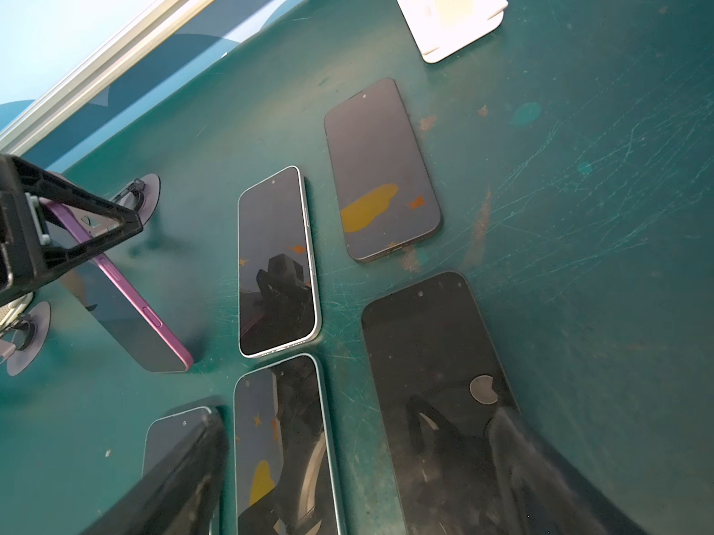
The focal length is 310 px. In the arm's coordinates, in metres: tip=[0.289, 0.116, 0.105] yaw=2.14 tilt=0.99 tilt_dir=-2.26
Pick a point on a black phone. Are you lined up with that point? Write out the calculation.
Black phone: at (433, 380)
Going straight down, the gripper lands at: (419, 420)
Offset right in the image: about 0.010 m
Offset up in the image: about 0.018 m
Image right, in the arm's axes = (cos(yaw), sin(yaw)) = (cos(2.14), sin(2.14)) = (-0.539, 0.842)
Image up, in the arm's axes = (-sin(yaw), cos(yaw)) = (-0.842, -0.539)
Move = offset right * image right + offset up * image up = 0.010 * (-0.539, 0.842) + 0.018 * (-0.842, -0.539) = (-0.021, -0.001) m
Goal = tip + move = (0.289, 0.116) + (-0.021, -0.001) = (0.268, 0.115) m
Distance to move = sqrt((-0.021)^2 + (-0.001)^2) = 0.021 m
Lined up (within 0.02 m)? 0.021 >= 0.02, so no
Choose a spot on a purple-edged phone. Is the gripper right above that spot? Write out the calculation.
Purple-edged phone: at (125, 304)
Going straight down, the gripper lands at: (419, 420)
Offset right in the image: about -0.193 m
Offset up in the image: about 0.071 m
Image right, in the arm's axes = (cos(yaw), sin(yaw)) = (cos(2.14), sin(2.14)) = (-0.539, 0.842)
Image up, in the arm's axes = (-sin(yaw), cos(yaw)) = (-0.842, -0.539)
Move = offset right * image right + offset up * image up = -0.193 * (-0.539, 0.842) + 0.071 * (-0.842, -0.539) = (0.044, -0.201) m
Goal = tip + move = (0.289, 0.116) + (0.044, -0.201) = (0.333, -0.085) m
Distance to move = sqrt(0.044^2 + (-0.201)^2) = 0.206 m
Lined up (within 0.02 m)? 0.206 >= 0.02, so no
